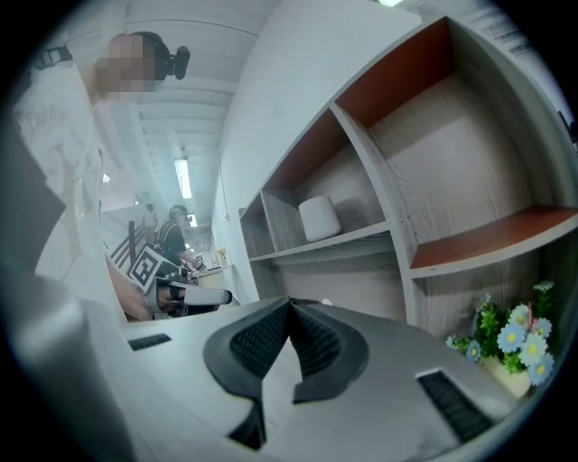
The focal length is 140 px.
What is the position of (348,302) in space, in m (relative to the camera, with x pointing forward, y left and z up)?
(0.364, -0.179, -0.228)

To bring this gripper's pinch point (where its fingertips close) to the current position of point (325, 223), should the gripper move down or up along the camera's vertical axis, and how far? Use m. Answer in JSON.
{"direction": "up", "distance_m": 0.063}

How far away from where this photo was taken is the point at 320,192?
40.2 cm

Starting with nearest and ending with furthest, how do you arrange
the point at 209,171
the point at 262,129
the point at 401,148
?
the point at 401,148
the point at 262,129
the point at 209,171

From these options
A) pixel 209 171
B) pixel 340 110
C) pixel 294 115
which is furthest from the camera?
pixel 209 171

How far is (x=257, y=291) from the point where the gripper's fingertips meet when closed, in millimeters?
602

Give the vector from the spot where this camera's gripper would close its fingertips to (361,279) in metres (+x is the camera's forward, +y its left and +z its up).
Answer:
(0.216, -0.198, -0.083)

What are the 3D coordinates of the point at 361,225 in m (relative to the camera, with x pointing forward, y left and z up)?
(0.309, -0.177, 0.007)

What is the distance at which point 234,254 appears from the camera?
5.352 feet

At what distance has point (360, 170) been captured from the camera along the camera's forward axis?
11.30 inches

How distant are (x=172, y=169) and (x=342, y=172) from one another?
291.4 cm

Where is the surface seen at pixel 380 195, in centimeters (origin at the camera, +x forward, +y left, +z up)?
(15.2, -11.6, 4.2)

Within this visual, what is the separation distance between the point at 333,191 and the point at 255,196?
0.893 ft

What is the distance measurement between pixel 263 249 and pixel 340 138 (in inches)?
23.51

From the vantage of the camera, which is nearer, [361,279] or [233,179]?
[361,279]

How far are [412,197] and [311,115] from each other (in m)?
0.395

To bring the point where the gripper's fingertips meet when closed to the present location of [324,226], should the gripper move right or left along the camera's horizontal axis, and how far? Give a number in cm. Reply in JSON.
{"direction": "right", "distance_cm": 8.2}

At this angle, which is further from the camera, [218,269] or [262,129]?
[218,269]

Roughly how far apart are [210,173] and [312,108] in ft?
8.805

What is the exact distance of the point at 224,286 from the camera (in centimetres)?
140.6

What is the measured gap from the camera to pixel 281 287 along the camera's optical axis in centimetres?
67.9

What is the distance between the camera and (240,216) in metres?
0.687

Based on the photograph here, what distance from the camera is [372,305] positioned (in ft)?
0.983

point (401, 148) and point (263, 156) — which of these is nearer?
point (401, 148)

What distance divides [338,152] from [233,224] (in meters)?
1.363

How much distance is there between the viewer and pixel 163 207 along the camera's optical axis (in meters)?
2.569

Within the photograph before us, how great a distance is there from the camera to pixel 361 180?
29.0 cm
